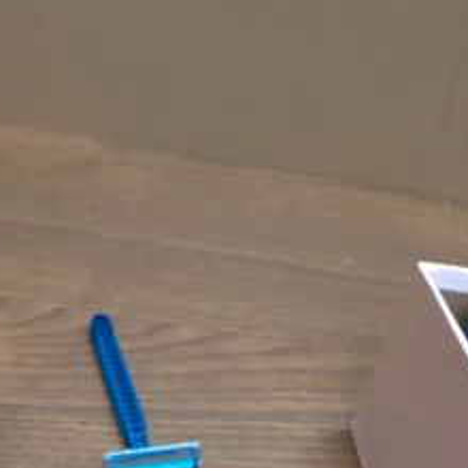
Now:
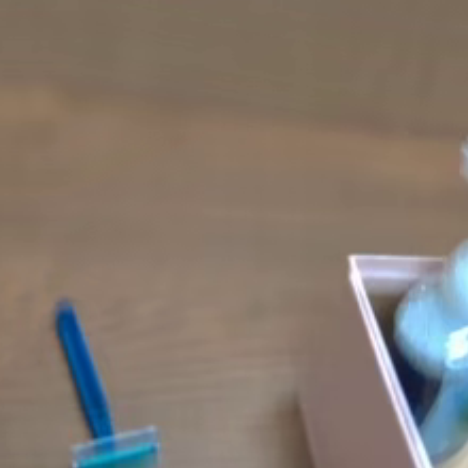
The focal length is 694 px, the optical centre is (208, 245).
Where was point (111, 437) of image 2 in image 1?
[149, 448]
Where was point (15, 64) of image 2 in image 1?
[63, 105]
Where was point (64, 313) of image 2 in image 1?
[100, 327]
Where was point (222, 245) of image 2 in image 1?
[265, 283]
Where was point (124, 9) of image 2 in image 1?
[175, 57]
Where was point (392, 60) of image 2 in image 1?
[437, 125]
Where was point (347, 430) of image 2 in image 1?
[416, 449]
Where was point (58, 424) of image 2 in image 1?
[88, 435]
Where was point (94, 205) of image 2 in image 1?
[134, 236]
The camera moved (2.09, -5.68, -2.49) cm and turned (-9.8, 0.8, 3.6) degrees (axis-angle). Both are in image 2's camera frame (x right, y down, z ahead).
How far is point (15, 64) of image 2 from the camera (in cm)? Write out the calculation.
Match in image 1: (63, 105)
Lens distortion: small
Corrected for the turn = (63, 105) rotated by (9.8, -0.8, -3.6) degrees = (32, -14)
Parallax in y = -14 - 64 = -78 px
Pixels from centre = -14 - 245 = -259 px
Depth = (focal length × move down - pixels from centre × move ahead) / parallax = (694 × (-5.68) - (-259) × (-2.49)) / (-78) = (-3941.92 - 644.91) / (-78) = -4586.83 / (-78) = 58.8 cm
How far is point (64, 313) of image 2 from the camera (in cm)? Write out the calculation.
Match in image 1: (100, 327)
Lens distortion: small
Corrected for the turn = (100, 327) rotated by (9.8, -0.8, -3.6) degrees = (92, 215)
Parallax in y = 215 - 313 = -98 px
Pixels from centre = 215 - 245 = -30 px
Depth = (focal length × move down - pixels from centre × move ahead) / parallax = (694 × (-5.68) - (-30) × (-2.49)) / (-98) = (-3941.92 - 74.7) / (-98) = -4016.62 / (-98) = 41.0 cm
